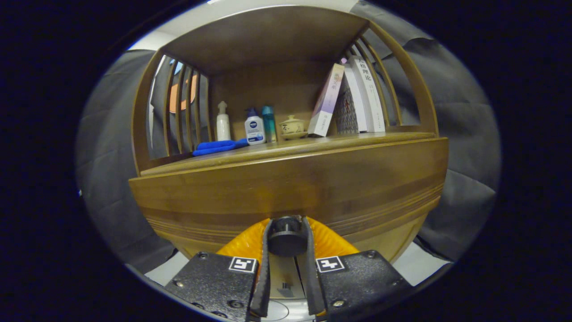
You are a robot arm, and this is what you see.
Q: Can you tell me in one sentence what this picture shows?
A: A fisheye view shows a gripper with black and orange fingers in front of a wooden shelf unit that holds bottles, a small jar, a blue cloth and some upright books or boxes.
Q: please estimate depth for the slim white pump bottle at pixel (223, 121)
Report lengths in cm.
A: 42.7 cm
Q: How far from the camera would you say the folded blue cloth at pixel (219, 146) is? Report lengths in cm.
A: 34.8 cm
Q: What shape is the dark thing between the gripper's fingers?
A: Round, like a knob
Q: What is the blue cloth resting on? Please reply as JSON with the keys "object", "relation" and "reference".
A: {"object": "blue cloth", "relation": "on", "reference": "wooden shelf"}
